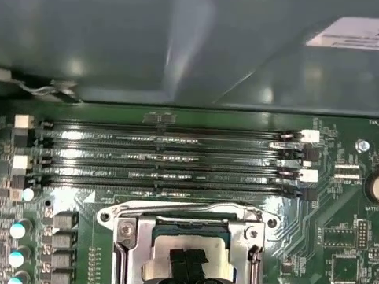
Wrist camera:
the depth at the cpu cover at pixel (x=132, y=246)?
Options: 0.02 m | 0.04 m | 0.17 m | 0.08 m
0.17 m
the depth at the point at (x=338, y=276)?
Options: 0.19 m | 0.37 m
0.19 m
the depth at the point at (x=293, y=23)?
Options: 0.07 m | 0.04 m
0.07 m
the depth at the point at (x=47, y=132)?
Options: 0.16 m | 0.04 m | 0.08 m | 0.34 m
0.16 m
